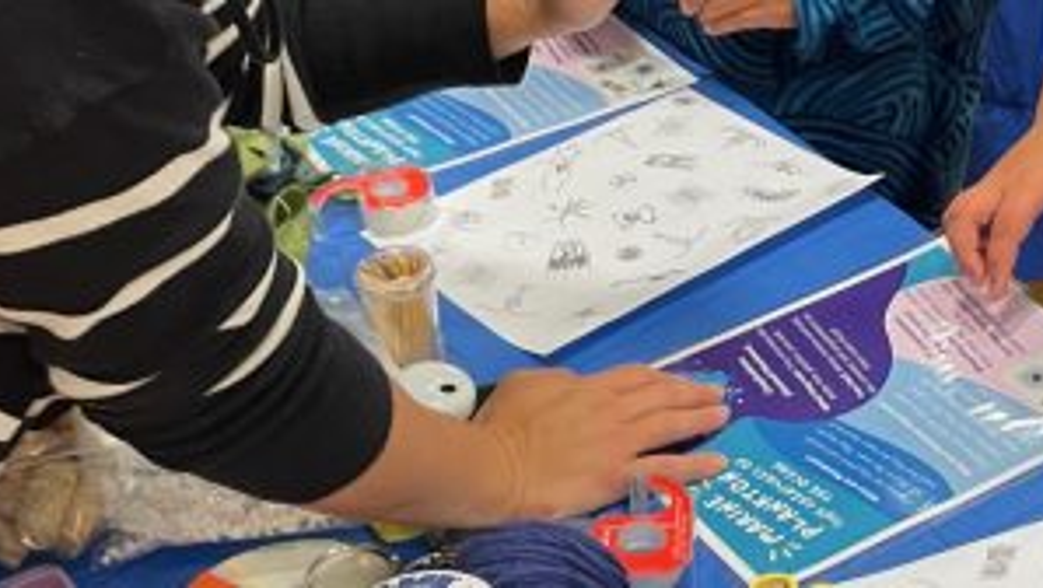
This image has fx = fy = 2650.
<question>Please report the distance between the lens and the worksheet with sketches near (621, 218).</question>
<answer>5.9 feet</answer>
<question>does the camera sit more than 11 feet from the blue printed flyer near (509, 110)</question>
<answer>No</answer>
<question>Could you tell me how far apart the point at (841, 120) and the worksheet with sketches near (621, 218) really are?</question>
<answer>1.1 feet</answer>
